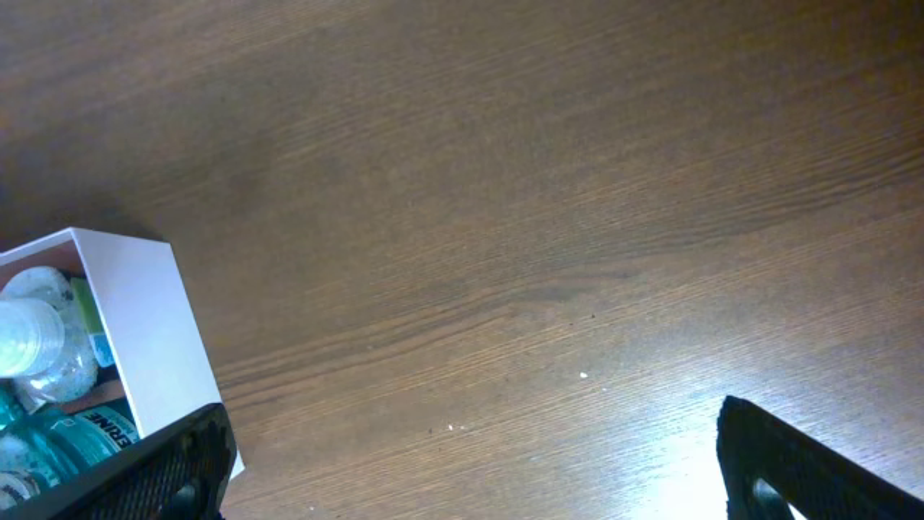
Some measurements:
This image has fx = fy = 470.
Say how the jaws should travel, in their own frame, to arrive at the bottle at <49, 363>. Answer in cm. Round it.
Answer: left by 23, down by 9 and forward by 14
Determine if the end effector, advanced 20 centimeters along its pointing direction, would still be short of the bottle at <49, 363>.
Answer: no
